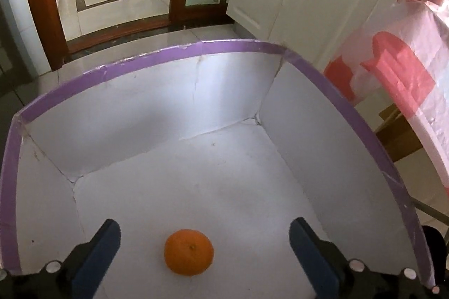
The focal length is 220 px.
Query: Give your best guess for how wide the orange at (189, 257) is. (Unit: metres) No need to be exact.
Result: 0.04
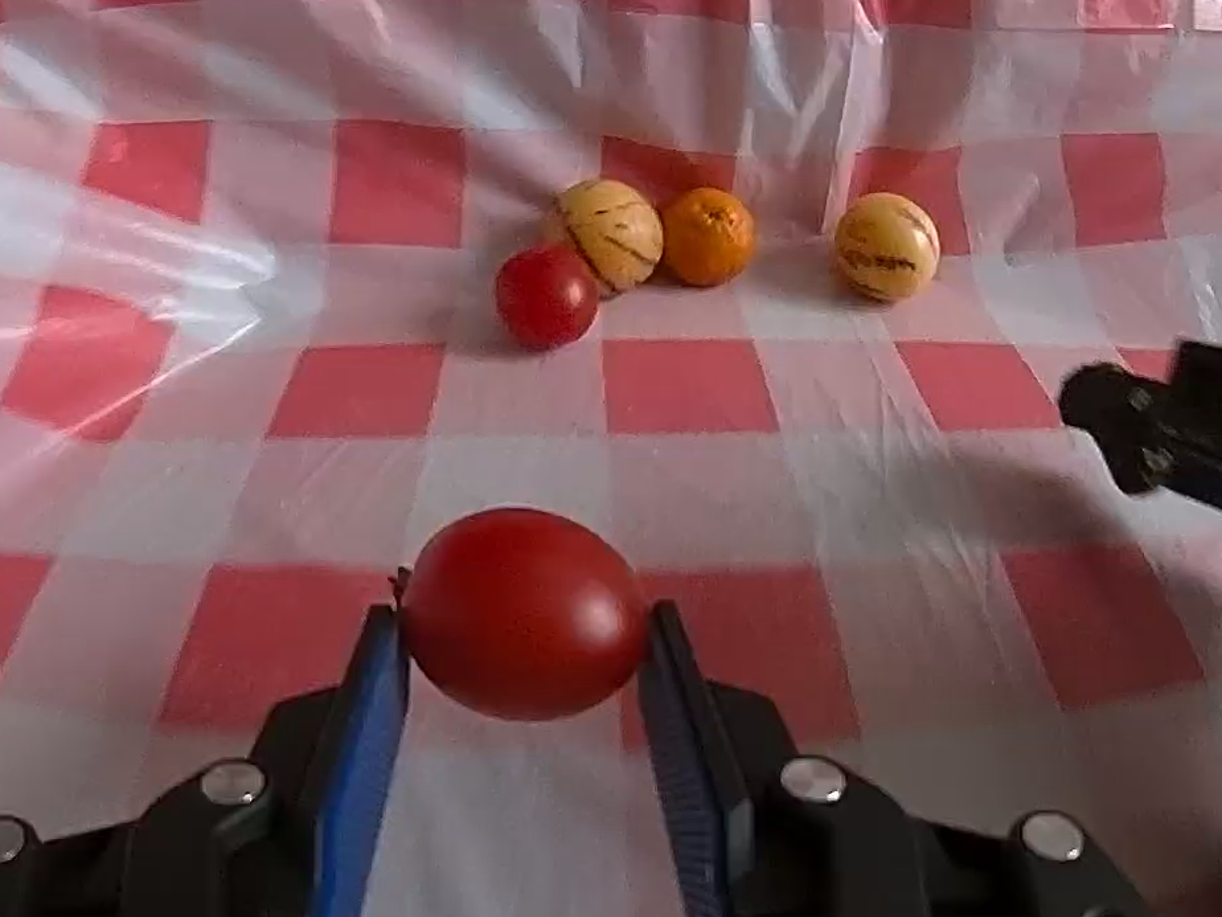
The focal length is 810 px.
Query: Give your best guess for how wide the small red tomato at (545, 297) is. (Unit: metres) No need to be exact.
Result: 0.04
